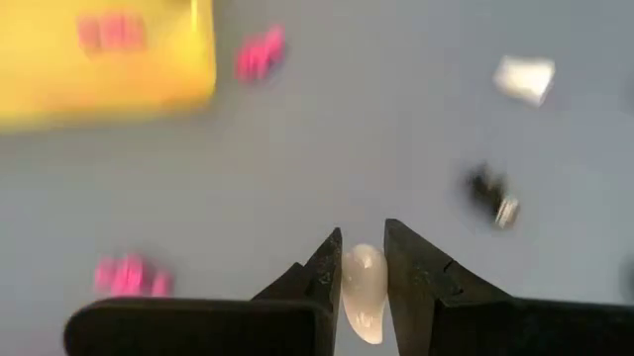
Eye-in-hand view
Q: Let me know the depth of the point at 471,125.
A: The camera is 20.1 centimetres from the point at 471,125.
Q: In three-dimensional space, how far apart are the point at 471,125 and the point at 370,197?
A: It comes to 8.1 centimetres.
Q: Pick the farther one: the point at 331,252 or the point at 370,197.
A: I think the point at 370,197.
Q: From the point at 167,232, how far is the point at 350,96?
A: Around 13.1 centimetres.
